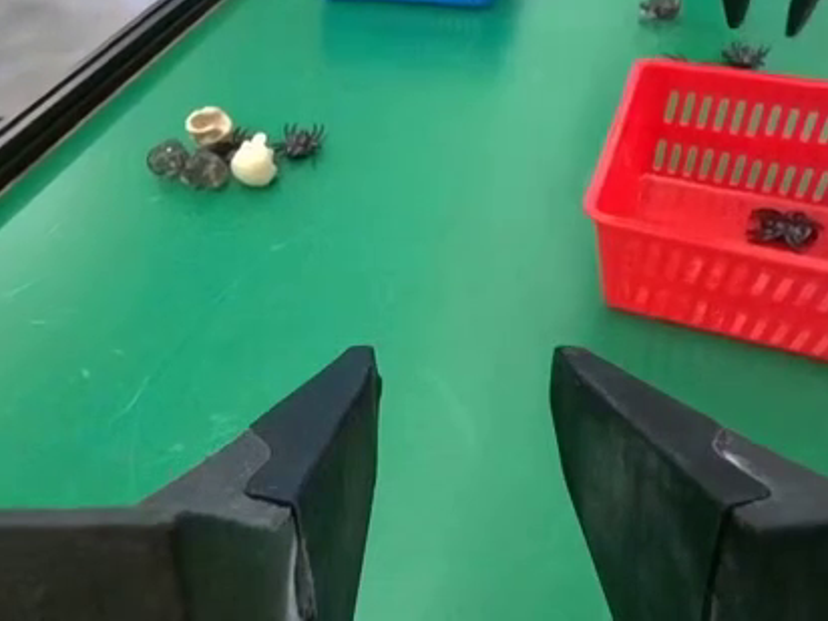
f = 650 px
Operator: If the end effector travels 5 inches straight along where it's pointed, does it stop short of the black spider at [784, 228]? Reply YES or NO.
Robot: YES
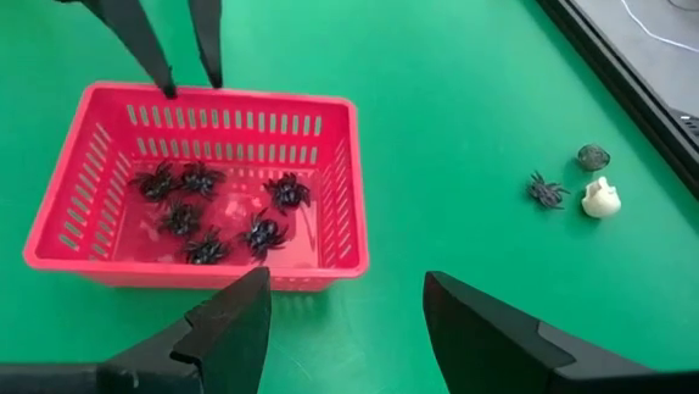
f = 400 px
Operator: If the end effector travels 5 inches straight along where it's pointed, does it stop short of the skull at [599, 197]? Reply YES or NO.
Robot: YES
